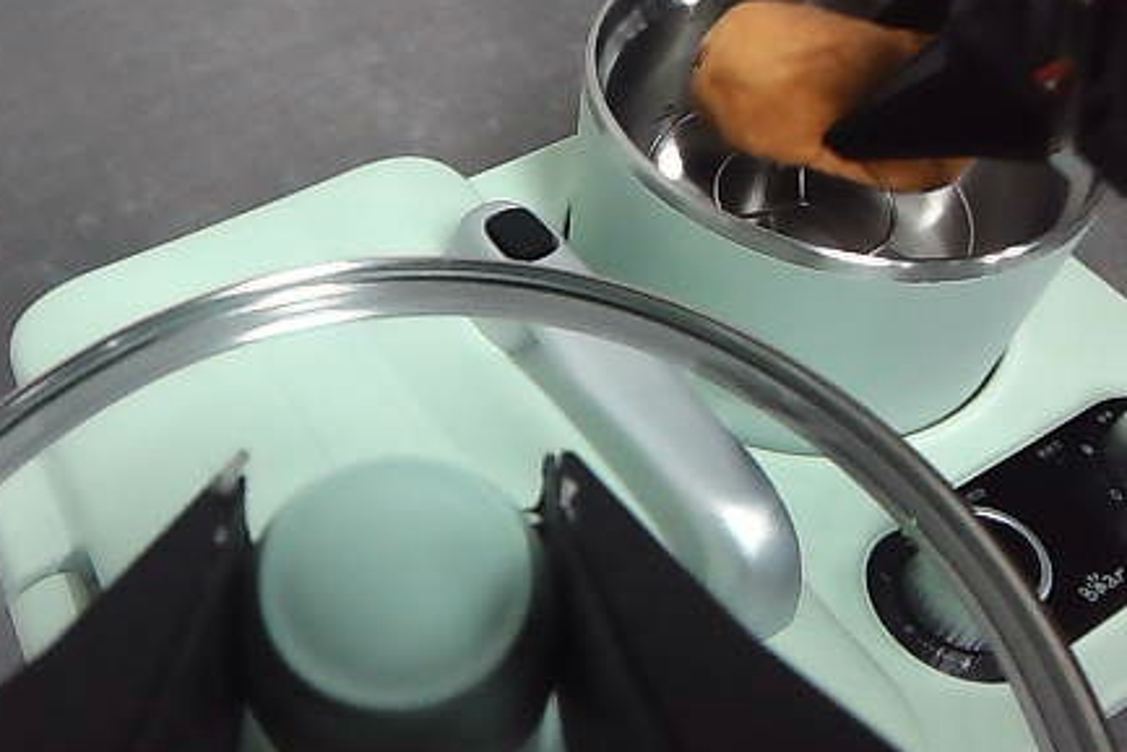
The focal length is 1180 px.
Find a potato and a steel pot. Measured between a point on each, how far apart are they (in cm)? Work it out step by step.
Potato: pixel (792, 84), depth ≈ 35.9 cm
Steel pot: pixel (818, 279), depth ≈ 32.6 cm
Offset across the image ≈ 5.8 cm
Depth offset = 35.9 − 32.6 = 3.3 cm
Total distance = √(offset across the image² + depth offset²) = √(5.8² + 3.3²) = 6.7 cm
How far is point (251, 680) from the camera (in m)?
0.109
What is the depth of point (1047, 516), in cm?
35.7
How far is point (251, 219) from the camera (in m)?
0.409
